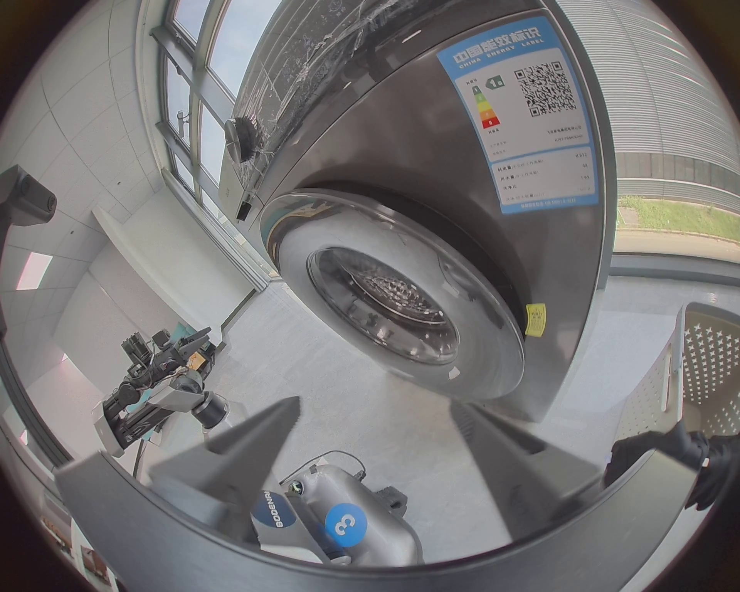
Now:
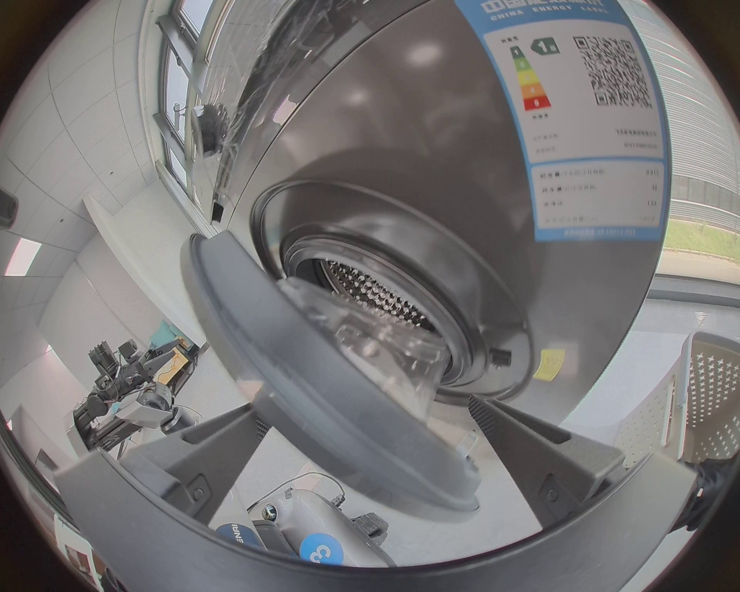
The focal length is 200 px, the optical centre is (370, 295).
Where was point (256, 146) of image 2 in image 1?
[290, 155]
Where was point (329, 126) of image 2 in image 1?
[353, 143]
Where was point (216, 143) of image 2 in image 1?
[251, 151]
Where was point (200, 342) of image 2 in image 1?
[217, 341]
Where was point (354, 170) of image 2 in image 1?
[372, 173]
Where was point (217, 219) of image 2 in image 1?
[242, 217]
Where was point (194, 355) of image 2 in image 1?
[211, 354]
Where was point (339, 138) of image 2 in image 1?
[360, 151]
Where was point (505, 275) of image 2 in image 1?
[486, 244]
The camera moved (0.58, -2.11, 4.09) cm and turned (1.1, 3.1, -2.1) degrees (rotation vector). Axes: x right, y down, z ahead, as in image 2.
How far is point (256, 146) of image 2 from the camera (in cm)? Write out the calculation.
In image 1: (290, 155)
Lens distortion: too large to triangulate
Depth by eye ≈ 11.3 cm
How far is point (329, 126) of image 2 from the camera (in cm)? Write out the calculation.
In image 1: (353, 143)
Lens distortion: too large to triangulate
Depth by eye ≈ 8.2 cm
